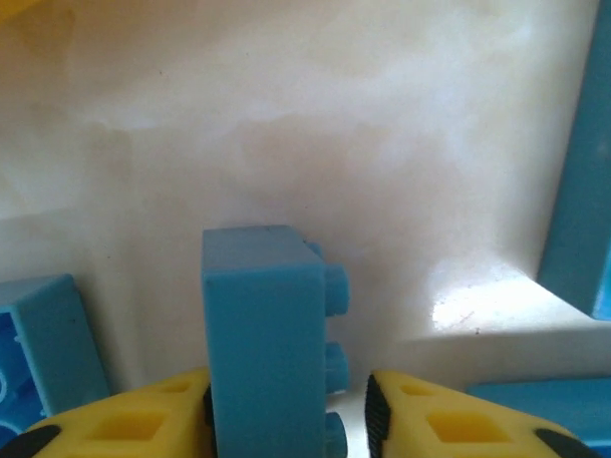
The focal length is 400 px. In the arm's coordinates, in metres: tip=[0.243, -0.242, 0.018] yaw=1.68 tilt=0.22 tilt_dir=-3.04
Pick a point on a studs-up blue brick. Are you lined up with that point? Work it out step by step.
Studs-up blue brick: pixel (272, 290)
Spot straight below the gripper: (296, 387)
Offset right in the picture ~ -0.004 m
Offset up in the picture ~ 0.033 m
Picture right, in the arm's axes = (cos(yaw), sin(yaw)) = (cos(1.68), sin(1.68)) = (-0.109, 0.994)
Picture up, in the arm's axes = (-sin(yaw), cos(yaw)) = (-0.994, -0.109)
Move = offset right * picture right + offset up * picture up = -0.004 * (-0.109, 0.994) + 0.033 * (-0.994, -0.109) = (-0.032, -0.008) m
Target = tip + move = (0.243, -0.242) + (-0.032, -0.008) = (0.211, -0.250) m
Length of the move = sqrt((-0.032)**2 + (-0.008)**2) = 0.033 m
Lined up (within 0.02 m)? 0.033 >= 0.02, so no
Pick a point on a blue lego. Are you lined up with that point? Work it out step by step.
Blue lego: pixel (579, 270)
Spot straight below the gripper: (296, 387)
Offset right in the picture ~ 0.057 m
Offset up in the picture ~ 0.031 m
Picture right, in the arm's axes = (cos(yaw), sin(yaw)) = (cos(1.68), sin(1.68)) = (-0.109, 0.994)
Picture up, in the arm's axes = (-sin(yaw), cos(yaw)) = (-0.994, -0.109)
Move = offset right * picture right + offset up * picture up = 0.057 * (-0.109, 0.994) + 0.031 * (-0.994, -0.109) = (-0.037, 0.053) m
Target = tip + move = (0.243, -0.242) + (-0.037, 0.053) = (0.206, -0.189) m
Length of the move = sqrt((-0.037)**2 + 0.053**2) = 0.065 m
Lined up (within 0.02 m)? 0.065 >= 0.02, so no
